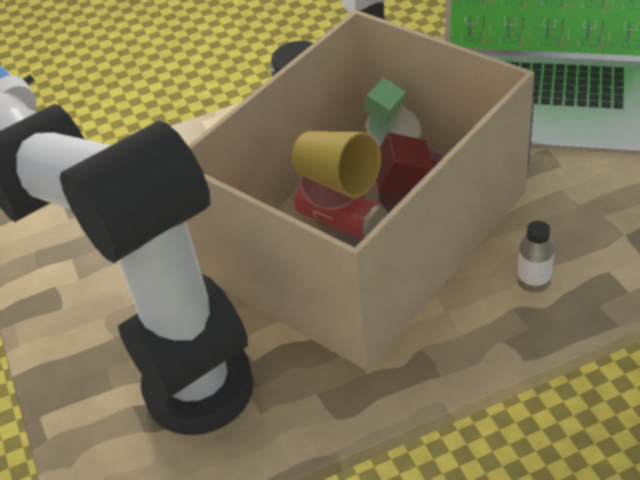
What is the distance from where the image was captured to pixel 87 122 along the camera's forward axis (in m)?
3.065

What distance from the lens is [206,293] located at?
1.170 meters

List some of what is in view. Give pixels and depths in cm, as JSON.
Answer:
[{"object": "cube", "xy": [402, 163], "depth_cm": 137.0}, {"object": "bottle", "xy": [535, 258], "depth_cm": 130.1}]

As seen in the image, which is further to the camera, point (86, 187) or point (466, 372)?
point (466, 372)

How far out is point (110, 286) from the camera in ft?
4.695

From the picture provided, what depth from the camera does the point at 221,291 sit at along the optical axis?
3.883 ft

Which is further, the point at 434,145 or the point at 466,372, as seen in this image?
the point at 434,145

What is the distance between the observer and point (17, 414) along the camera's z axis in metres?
2.313

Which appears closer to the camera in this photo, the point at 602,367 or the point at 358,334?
the point at 358,334

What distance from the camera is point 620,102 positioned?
159.1 centimetres

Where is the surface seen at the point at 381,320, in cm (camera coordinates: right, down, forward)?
(7.8, 10.2, 125.5)

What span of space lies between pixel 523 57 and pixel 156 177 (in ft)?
2.958

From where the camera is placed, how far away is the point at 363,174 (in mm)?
1316

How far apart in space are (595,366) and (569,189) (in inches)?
35.08

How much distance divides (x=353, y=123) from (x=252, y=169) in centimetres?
24.4

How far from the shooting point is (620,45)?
165.8 cm

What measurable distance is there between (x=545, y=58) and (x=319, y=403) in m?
0.778

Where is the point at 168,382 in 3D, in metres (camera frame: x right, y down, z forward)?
(-0.176, 0.165, 1.151)
